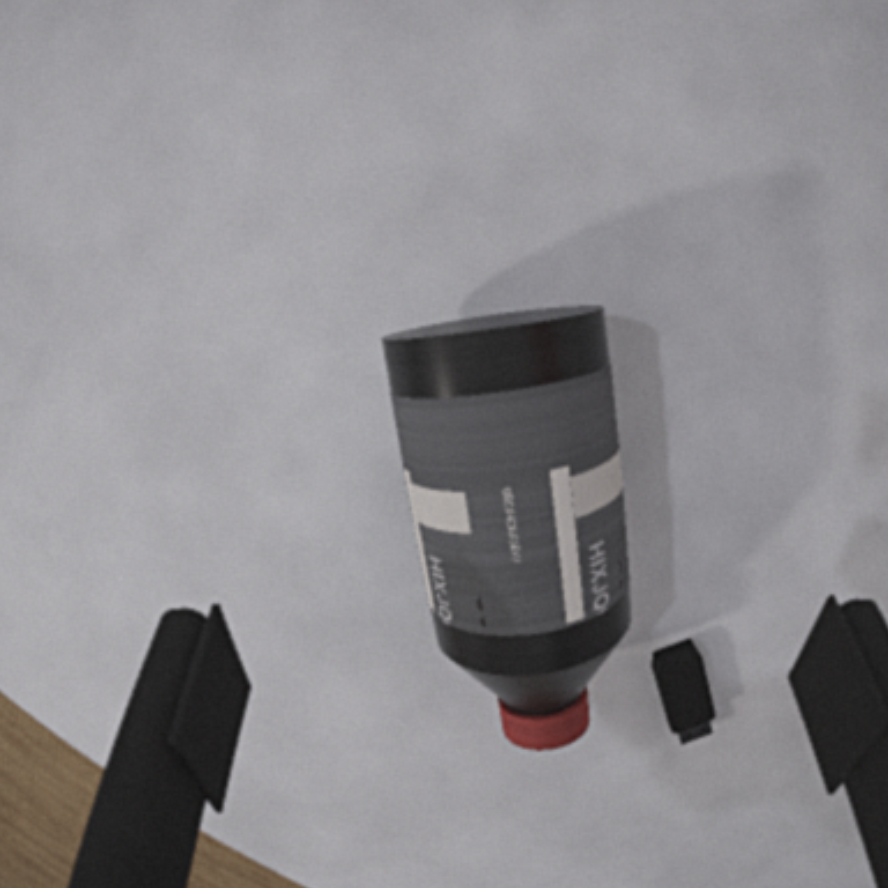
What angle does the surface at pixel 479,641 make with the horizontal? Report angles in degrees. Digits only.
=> 32
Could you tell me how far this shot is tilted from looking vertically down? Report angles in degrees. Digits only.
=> 14
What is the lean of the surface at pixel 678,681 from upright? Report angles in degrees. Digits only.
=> 90
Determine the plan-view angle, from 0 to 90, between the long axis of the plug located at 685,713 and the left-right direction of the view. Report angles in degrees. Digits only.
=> 69
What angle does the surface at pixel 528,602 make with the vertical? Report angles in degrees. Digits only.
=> 87
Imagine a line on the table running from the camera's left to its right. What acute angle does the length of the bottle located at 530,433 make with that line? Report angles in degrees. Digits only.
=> 81
